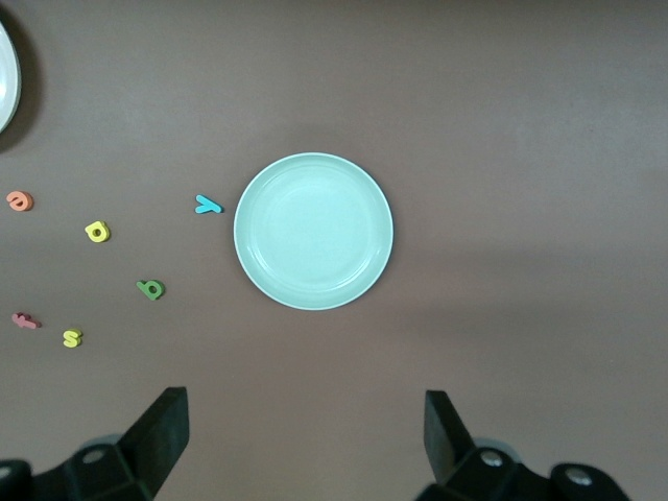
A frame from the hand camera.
From the end effector fingertips to the blue plate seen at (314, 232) it is 37.0 cm.
